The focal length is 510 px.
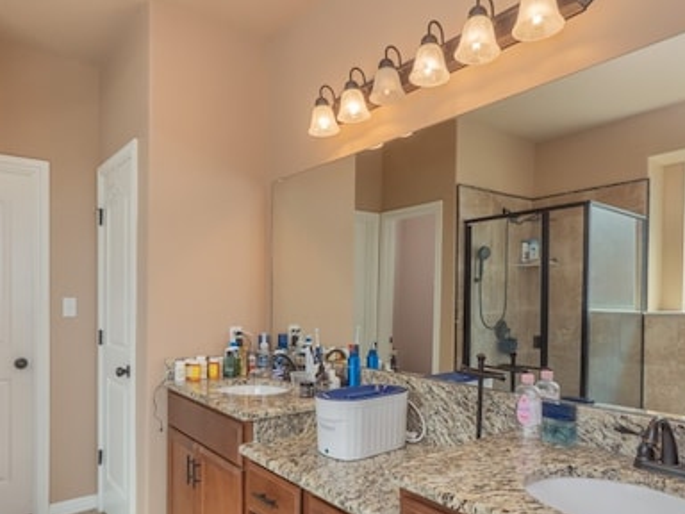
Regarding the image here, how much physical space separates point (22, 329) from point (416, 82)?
2.55m

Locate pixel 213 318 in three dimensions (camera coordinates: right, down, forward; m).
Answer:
(-0.66, 0.33, 2.63)

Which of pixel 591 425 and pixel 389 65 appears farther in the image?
pixel 389 65

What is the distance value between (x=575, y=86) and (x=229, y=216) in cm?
180

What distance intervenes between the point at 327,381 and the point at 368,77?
132 cm

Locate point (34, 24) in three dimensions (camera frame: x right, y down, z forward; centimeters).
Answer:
(-157, -118, 280)

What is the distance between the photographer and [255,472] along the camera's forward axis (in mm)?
1714

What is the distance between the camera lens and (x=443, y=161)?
1857 millimetres

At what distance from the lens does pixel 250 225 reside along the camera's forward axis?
2816 millimetres

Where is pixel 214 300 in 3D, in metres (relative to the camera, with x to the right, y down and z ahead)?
(-0.65, 0.24, 2.65)

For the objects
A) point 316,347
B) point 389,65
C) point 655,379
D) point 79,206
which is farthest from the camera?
point 79,206

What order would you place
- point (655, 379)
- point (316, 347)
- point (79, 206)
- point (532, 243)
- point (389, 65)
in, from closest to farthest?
point (655, 379)
point (532, 243)
point (389, 65)
point (316, 347)
point (79, 206)

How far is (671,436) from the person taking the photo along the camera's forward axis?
113cm

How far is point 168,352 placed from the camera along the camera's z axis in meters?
2.48

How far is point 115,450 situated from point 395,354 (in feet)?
5.92

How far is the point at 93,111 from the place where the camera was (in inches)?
127

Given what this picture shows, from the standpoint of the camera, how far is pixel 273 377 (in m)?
2.52

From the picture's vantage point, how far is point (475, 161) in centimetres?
174

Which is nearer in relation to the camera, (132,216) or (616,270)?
(616,270)

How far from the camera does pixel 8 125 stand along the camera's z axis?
2973 millimetres

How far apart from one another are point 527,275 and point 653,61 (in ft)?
2.18

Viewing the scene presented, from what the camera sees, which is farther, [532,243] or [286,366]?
[286,366]

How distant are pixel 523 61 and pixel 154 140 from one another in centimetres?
171
